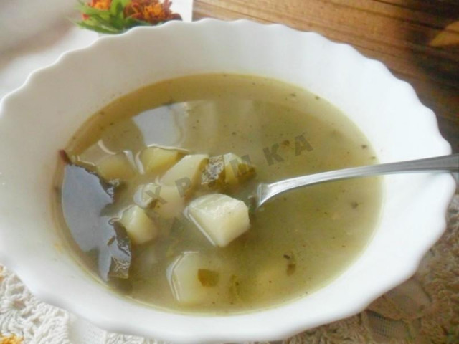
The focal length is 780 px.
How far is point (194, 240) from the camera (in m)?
0.281
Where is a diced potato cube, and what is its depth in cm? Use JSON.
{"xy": [219, 217], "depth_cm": 27.7}
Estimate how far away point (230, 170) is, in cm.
29.7
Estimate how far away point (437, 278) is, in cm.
26.9
